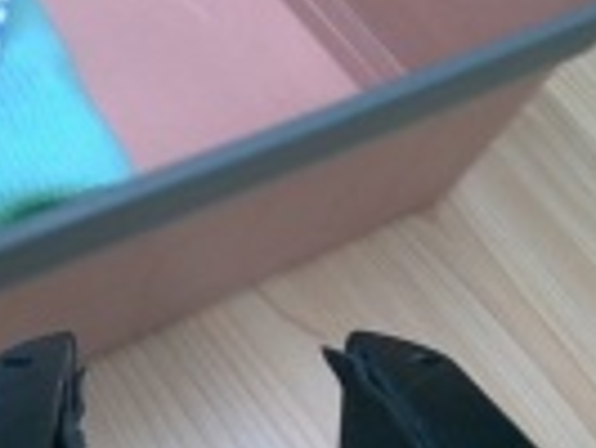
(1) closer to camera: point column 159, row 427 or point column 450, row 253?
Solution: Point column 159, row 427, it seems.
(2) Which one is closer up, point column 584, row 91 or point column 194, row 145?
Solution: Point column 194, row 145 sits closer.
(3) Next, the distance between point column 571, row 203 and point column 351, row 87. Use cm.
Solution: The distance is about 8.5 cm.
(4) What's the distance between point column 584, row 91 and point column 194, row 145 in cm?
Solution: Roughly 16.1 cm in a straight line.
